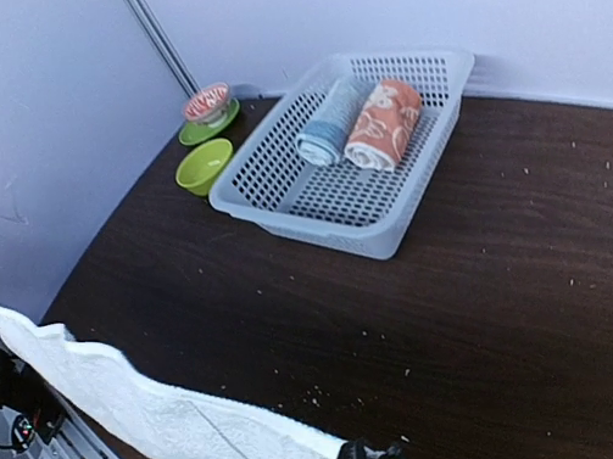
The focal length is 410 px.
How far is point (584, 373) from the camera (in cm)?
34.1
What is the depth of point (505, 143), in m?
0.55
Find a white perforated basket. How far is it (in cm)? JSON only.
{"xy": [343, 207], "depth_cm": 55.2}
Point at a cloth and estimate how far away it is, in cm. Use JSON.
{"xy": [178, 426], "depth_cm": 15.1}
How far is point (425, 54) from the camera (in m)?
0.56
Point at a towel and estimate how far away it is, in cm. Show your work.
Location: (383, 128)
Opposite edges: (360, 115), (409, 137)
Size in pixels = √((409 - 360)² + (137 - 115)²) = 54 px
True size ≈ 7.5 cm
Depth = focal length × true size / size in pixels = 410 × 7.5 / 54 = 56.9 cm
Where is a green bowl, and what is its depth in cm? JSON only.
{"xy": [205, 162], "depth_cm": 69.8}
